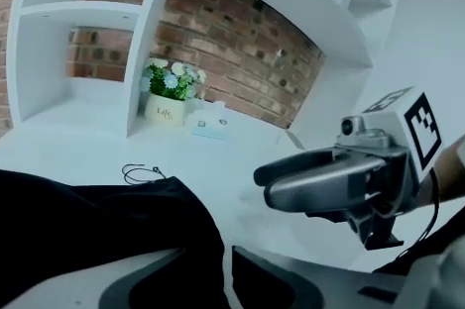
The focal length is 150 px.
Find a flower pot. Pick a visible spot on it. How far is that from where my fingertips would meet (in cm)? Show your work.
Where the fingertips would meet: pixel (223, 243), depth ≈ 11.0 cm
Flower pot: pixel (162, 108), depth ≈ 39.3 cm
Ahead = object depth - fingertip depth = 39.3 - 11.0 = 28.3 cm
Right of the fingertips ≈ -15.2 cm
Down from the fingertips ≈ -24.4 cm
Distance = sqrt(ahead^2 + right^2 + down^2) = sqrt(28.3^2 + (-15.2)^2 + (-24.4)^2) = 40.3 cm
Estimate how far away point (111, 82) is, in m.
0.378
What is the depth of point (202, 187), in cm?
27.7
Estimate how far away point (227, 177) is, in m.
0.332
